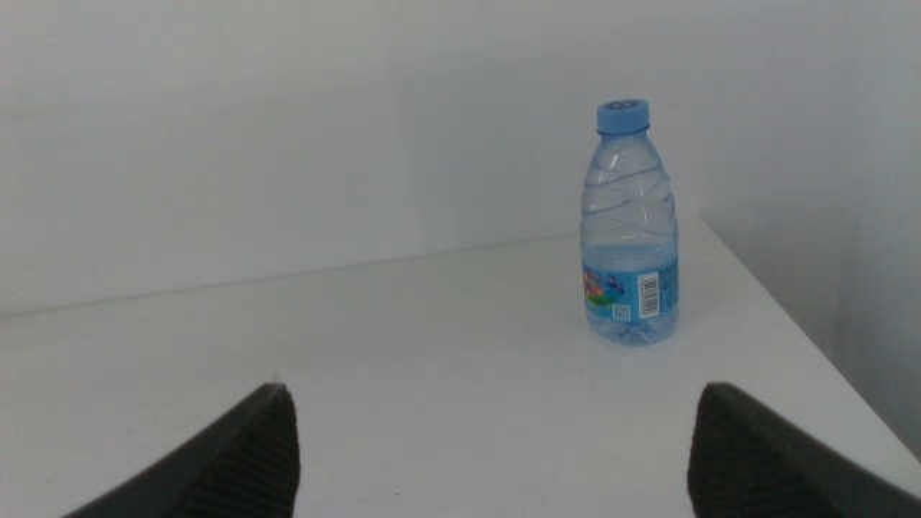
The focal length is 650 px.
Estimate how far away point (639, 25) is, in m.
0.555
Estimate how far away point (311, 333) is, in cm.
53.7
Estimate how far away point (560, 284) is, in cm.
55.7
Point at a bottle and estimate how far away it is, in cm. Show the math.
Pixel: (628, 228)
Edges: (628, 100), (628, 344)
Apparent span = 344 − 100 = 244 px
Actual span ≈ 16.4 cm
Distance = focal length × actual span / apparent span = 650 × 16.4 / 244 = 43.7 cm
